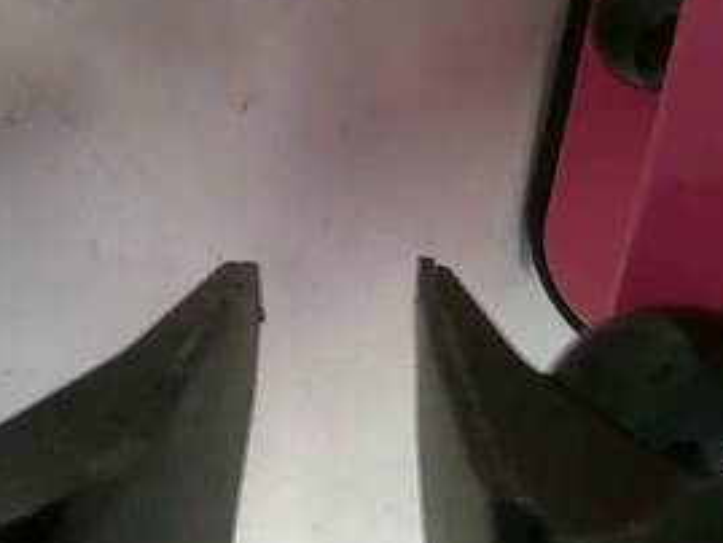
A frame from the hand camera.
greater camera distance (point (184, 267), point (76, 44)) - point (184, 267)
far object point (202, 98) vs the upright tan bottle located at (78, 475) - not in the image
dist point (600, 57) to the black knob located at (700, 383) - 0.162 m
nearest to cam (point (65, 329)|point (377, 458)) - point (65, 329)
